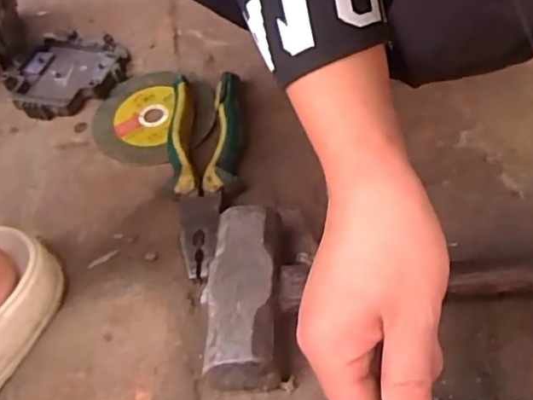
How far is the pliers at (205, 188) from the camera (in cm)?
46.0
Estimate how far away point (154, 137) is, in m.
0.514
